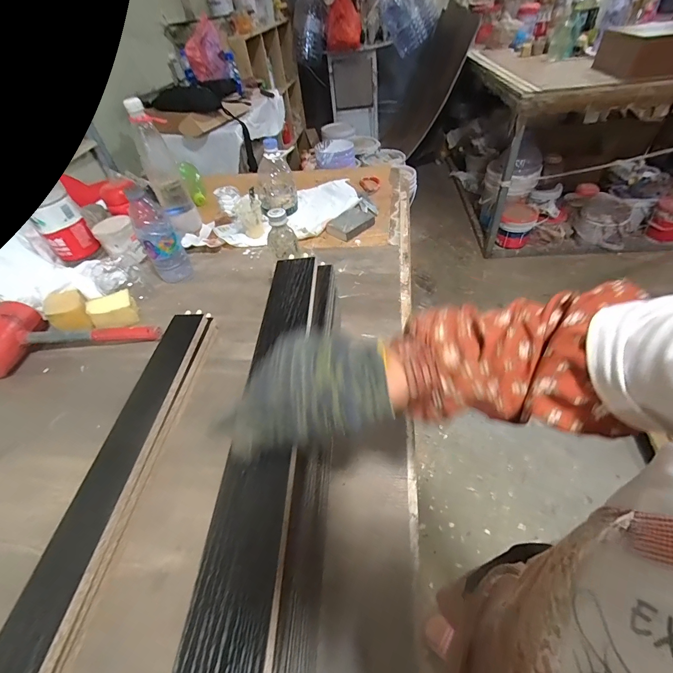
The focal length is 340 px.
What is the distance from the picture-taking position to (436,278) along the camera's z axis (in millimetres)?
1987

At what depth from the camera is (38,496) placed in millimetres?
421

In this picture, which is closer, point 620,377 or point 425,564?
point 620,377

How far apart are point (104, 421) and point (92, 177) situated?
4.252ft

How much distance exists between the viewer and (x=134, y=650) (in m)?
0.314

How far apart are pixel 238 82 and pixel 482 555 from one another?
2.163m

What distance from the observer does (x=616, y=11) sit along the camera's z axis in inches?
62.52

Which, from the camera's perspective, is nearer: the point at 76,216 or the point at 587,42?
the point at 76,216

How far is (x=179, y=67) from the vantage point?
151.0 centimetres

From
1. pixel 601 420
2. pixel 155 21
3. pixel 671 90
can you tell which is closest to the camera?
pixel 601 420

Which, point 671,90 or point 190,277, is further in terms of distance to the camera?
point 671,90

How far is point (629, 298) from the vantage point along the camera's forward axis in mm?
258

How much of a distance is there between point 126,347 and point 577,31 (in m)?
2.507

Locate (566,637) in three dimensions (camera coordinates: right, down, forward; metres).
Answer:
(0.126, 0.165, 0.184)

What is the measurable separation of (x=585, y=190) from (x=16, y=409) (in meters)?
2.740

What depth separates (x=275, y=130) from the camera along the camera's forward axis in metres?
1.898

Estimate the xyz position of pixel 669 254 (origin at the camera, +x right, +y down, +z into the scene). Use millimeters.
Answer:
(1660, -408, 1672)

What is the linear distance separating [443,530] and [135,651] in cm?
101.4

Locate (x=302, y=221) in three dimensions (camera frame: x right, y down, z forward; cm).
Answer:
(-8.6, -29.3, 85.3)

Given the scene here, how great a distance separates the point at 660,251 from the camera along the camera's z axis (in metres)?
1.719

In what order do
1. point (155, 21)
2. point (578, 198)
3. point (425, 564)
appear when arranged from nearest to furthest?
point (425, 564) → point (155, 21) → point (578, 198)

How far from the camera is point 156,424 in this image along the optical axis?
1.436 feet

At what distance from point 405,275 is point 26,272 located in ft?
2.436
